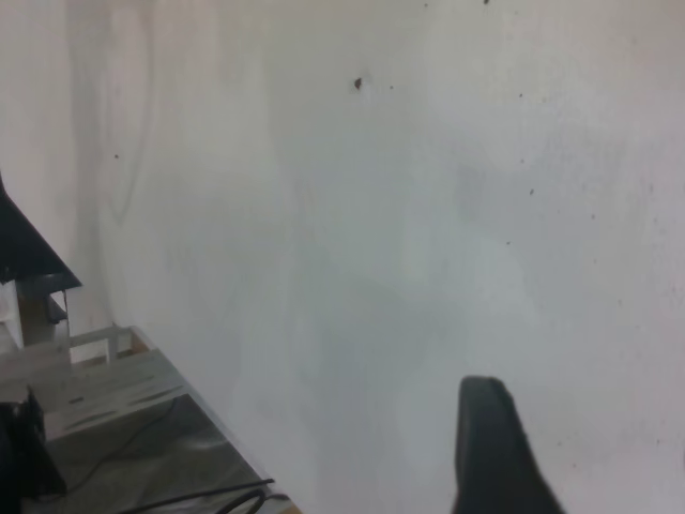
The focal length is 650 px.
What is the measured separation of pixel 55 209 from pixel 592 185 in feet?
1.894

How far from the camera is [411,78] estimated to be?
23.6cm

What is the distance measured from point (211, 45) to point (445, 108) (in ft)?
0.555

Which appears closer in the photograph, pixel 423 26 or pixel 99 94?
pixel 423 26

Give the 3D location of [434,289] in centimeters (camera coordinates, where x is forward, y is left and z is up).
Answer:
(24.8, -3.7, -1.0)

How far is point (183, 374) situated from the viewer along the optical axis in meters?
0.465

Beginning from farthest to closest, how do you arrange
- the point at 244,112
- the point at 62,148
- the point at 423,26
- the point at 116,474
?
the point at 116,474
the point at 62,148
the point at 244,112
the point at 423,26

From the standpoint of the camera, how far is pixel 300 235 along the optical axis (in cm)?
31.3

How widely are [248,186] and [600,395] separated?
0.207 meters

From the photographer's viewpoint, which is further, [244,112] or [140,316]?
[140,316]

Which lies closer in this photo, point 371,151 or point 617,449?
point 617,449

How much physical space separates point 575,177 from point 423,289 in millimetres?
79

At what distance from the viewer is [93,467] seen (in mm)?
1009

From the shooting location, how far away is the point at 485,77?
8.29 inches

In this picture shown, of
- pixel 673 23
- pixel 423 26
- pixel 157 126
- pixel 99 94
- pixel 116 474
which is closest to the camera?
pixel 673 23

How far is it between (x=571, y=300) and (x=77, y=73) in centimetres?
45.0

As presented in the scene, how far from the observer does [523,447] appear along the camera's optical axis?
0.099 m

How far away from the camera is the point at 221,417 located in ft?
1.403

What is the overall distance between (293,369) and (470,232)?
14.9cm

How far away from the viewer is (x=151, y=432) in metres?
1.060

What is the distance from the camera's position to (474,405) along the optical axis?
0.365ft

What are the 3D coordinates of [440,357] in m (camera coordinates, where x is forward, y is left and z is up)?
(0.252, -0.040, -0.037)

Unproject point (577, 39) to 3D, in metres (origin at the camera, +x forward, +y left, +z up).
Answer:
(0.184, -0.067, 0.063)
